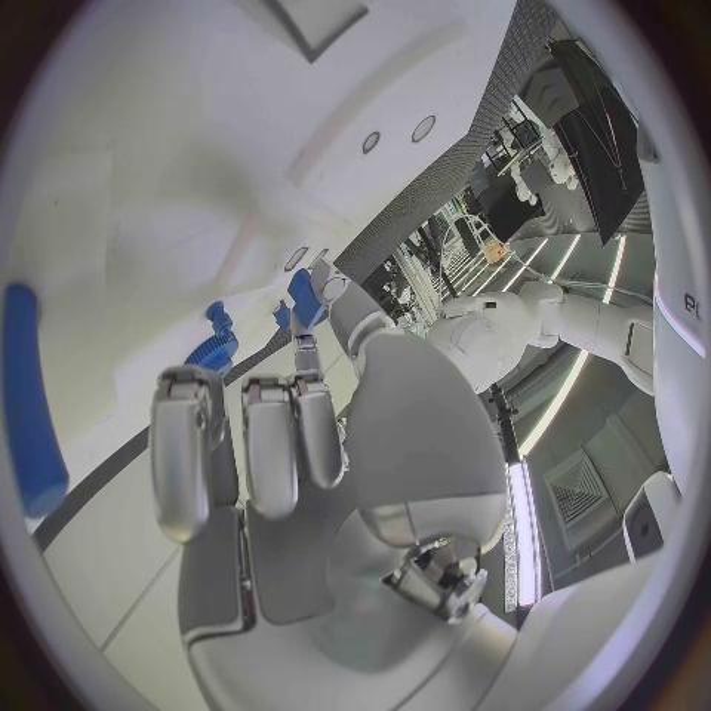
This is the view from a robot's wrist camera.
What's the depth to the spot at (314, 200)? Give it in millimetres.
109 mm.
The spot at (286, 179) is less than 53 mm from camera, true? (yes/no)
No.
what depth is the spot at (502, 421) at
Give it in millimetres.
577 mm.
